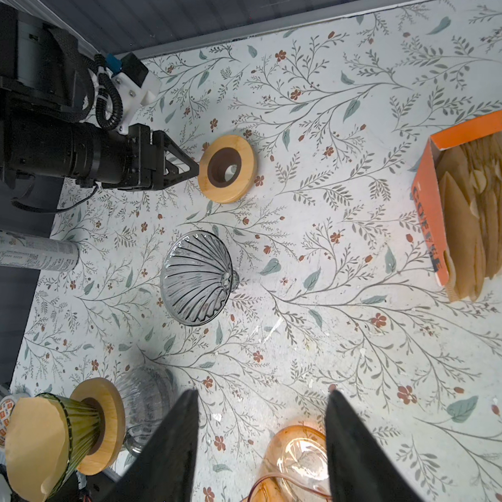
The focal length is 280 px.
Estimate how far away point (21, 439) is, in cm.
29.7
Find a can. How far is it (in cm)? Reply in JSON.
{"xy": [26, 256], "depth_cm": 49.6}
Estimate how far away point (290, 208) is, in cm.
39.9
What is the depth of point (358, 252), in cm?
35.0
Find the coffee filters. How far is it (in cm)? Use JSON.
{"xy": [470, 218], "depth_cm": 23.0}
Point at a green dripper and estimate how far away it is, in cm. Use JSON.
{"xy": [77, 419], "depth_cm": 30.5}
